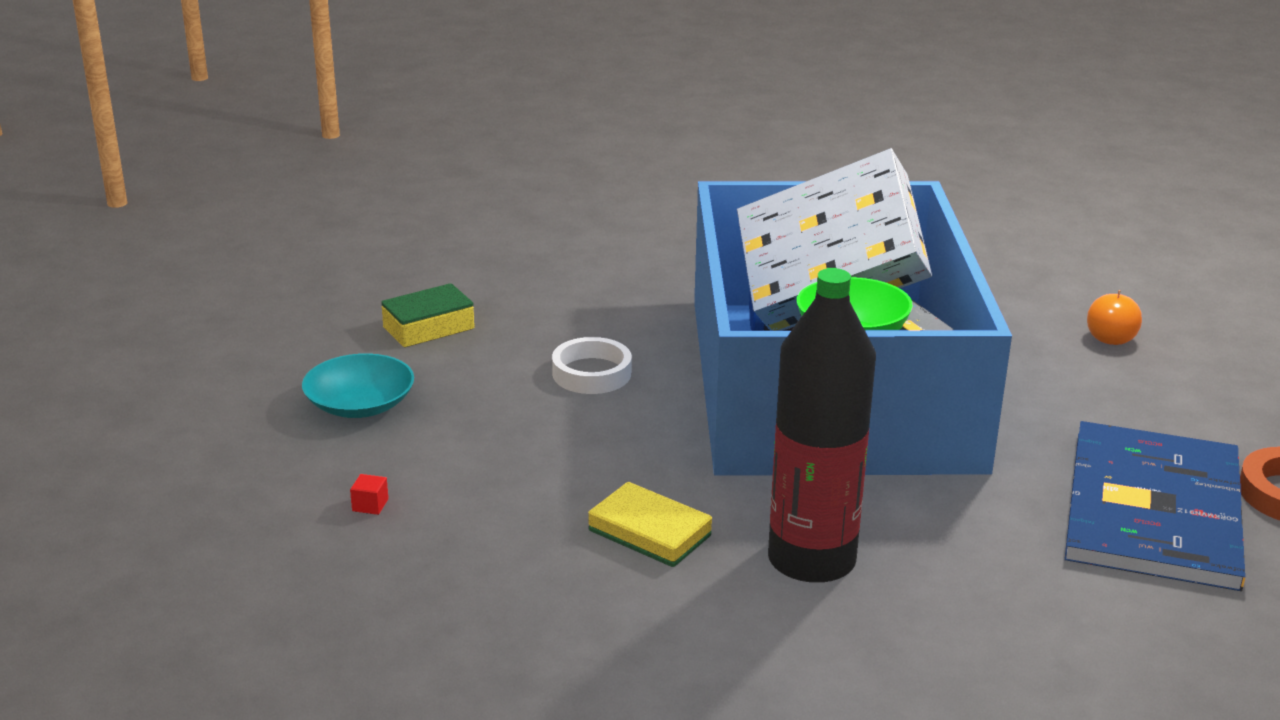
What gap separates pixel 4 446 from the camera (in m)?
1.731

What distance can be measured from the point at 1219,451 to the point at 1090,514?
20.8 cm

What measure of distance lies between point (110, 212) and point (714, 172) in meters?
0.890

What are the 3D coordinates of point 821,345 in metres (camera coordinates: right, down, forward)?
(0.163, -0.013, 1.420)

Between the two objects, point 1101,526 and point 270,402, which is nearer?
point 1101,526

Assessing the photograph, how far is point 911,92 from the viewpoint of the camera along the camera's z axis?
273.7 cm

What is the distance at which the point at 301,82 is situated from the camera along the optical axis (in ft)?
9.022

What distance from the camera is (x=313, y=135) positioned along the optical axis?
8.317ft

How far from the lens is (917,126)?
102.22 inches

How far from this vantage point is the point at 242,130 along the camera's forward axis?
2551mm

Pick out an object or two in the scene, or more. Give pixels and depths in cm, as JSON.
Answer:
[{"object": "bowl", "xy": [358, 384], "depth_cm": 184.4}, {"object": "sponge", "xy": [427, 315], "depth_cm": 192.7}]

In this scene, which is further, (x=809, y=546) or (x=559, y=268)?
(x=559, y=268)

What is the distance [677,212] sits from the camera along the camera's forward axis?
7.509 feet

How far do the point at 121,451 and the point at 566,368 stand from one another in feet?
1.649

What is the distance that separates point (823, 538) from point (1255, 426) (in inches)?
23.74

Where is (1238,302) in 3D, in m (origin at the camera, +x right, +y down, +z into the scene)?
(0.780, -0.075, 2.059)

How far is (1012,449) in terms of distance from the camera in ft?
5.727

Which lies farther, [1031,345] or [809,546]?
[1031,345]
